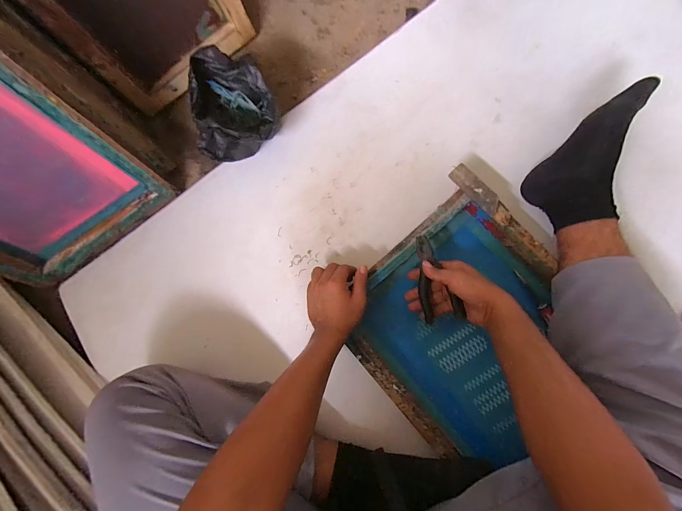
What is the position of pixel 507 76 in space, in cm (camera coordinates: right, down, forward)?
(33.0, -35.3, 58.5)

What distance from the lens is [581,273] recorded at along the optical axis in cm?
45.0

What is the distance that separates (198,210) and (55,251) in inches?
11.66

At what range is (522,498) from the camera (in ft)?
1.197

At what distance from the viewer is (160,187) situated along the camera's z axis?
1.916 ft

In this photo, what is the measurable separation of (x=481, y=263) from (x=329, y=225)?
29.4 centimetres

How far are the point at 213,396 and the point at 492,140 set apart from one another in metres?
0.672

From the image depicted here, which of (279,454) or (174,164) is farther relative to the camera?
(174,164)

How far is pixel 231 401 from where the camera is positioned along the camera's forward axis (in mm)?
473

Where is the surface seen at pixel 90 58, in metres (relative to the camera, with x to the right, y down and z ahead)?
(-0.441, -0.348, 0.521)

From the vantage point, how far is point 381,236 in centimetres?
56.6

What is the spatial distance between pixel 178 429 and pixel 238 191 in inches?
16.58

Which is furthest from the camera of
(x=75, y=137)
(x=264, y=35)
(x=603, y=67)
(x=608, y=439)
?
(x=264, y=35)

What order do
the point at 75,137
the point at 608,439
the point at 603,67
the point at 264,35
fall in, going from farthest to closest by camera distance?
1. the point at 264,35
2. the point at 603,67
3. the point at 75,137
4. the point at 608,439

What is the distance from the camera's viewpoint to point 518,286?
52.2 centimetres

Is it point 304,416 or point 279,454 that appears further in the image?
point 304,416

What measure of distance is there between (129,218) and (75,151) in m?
0.140

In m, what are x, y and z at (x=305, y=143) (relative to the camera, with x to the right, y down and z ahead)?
(-0.072, -0.226, 0.596)

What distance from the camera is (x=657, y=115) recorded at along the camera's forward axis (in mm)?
553

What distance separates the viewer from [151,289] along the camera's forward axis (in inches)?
23.02

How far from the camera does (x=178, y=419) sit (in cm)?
42.4

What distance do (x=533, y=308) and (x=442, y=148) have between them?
0.333m

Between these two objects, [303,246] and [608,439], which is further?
[303,246]
